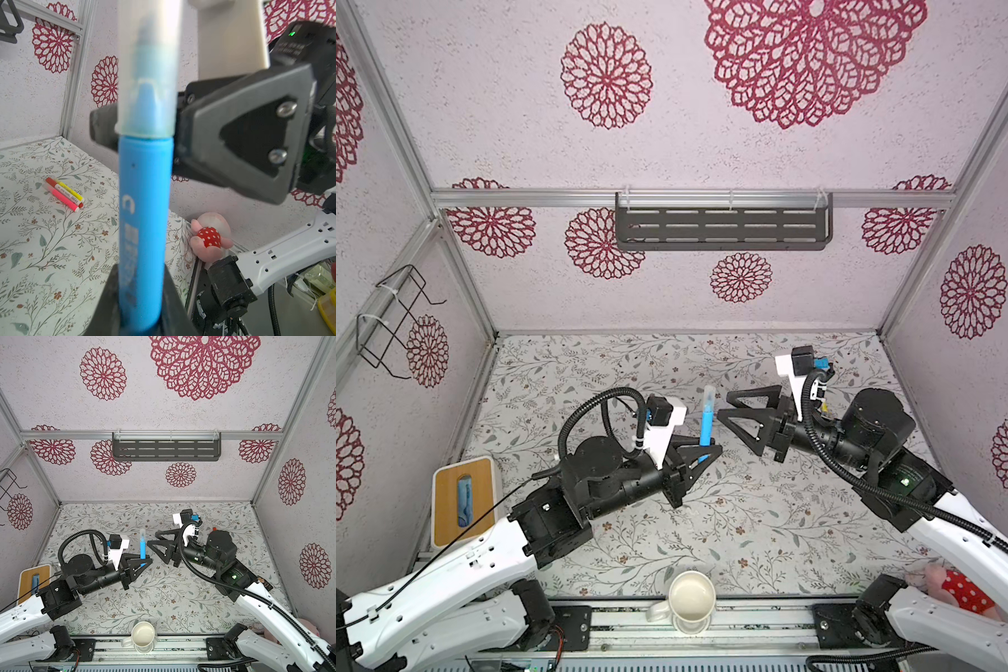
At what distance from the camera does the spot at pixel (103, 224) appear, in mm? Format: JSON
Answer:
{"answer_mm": 526}
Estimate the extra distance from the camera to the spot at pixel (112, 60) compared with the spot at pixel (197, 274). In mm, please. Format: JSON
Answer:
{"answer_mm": 132}
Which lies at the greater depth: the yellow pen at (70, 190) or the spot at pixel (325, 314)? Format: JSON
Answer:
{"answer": "spot at pixel (325, 314)"}
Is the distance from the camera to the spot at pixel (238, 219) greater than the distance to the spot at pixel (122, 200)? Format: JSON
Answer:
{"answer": true}
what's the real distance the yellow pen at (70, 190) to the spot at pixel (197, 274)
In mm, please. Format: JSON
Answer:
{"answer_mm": 437}
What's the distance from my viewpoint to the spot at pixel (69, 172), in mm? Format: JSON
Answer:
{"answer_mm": 630}
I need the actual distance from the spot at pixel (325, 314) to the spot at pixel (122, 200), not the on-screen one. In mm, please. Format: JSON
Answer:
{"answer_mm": 849}
